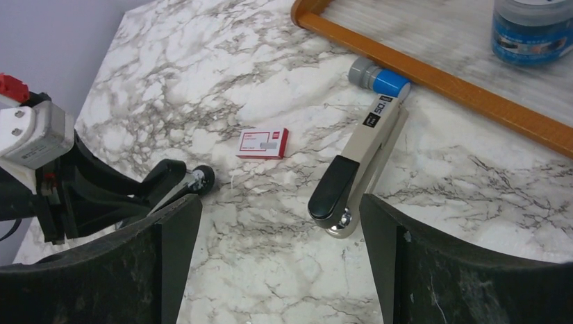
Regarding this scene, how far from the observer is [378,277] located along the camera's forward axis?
0.117 meters

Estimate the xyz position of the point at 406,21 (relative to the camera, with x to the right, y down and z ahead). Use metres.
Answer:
(0.140, -0.164, 0.347)

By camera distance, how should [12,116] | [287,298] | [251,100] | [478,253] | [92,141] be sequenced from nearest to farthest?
[478,253]
[12,116]
[287,298]
[251,100]
[92,141]

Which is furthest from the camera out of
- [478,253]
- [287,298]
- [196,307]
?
[196,307]

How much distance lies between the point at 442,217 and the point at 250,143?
0.794ft

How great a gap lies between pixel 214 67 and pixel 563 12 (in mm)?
445

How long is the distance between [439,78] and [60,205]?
15.19 inches

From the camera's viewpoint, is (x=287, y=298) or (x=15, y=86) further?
(x=287, y=298)

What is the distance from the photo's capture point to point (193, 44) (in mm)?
570

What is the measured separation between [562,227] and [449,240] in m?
0.218

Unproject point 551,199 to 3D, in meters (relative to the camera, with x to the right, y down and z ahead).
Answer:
(0.212, 0.030, 0.234)

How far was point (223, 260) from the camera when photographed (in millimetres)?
372

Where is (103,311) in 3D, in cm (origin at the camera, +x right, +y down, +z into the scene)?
(-4.4, 3.6, 7.2)

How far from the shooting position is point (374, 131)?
283 mm

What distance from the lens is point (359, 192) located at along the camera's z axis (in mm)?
295

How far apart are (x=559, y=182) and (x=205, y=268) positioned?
37.3 centimetres

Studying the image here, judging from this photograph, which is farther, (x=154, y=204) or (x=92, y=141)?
(x=92, y=141)

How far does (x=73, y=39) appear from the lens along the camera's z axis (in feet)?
2.416

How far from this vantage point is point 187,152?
0.472 m

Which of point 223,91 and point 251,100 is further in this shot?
point 223,91

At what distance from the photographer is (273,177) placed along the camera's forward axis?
0.376 metres

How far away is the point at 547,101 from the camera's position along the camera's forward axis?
9.96 inches

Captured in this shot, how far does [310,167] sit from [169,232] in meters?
0.254
